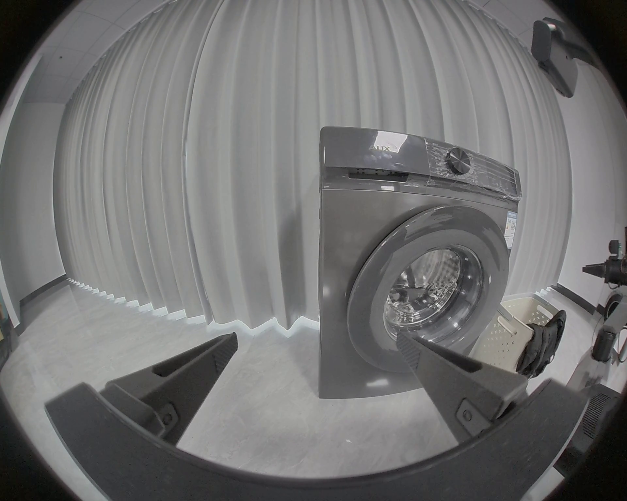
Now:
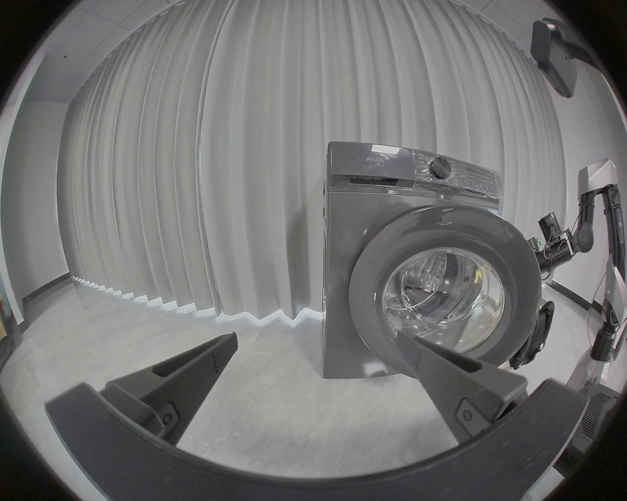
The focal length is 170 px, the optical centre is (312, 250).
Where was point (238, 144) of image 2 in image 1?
[226, 140]
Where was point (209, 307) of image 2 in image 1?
[199, 314]
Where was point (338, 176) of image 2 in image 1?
[334, 168]
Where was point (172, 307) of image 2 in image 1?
[163, 313]
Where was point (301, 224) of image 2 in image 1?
[296, 226]
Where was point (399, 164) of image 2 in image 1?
[409, 155]
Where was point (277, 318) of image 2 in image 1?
[270, 328]
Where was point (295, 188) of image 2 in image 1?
[288, 187]
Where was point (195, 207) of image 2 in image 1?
[182, 208]
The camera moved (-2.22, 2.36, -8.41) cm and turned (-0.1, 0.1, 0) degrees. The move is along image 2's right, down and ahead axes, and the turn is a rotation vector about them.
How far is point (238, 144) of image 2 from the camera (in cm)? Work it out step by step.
Same point in image 1: (226, 140)
Lens distortion: too large to triangulate
Depth ≈ 70.5 cm
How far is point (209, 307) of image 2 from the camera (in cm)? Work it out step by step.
Same point in image 1: (199, 314)
Lens distortion: too large to triangulate
Depth ≈ 99.7 cm
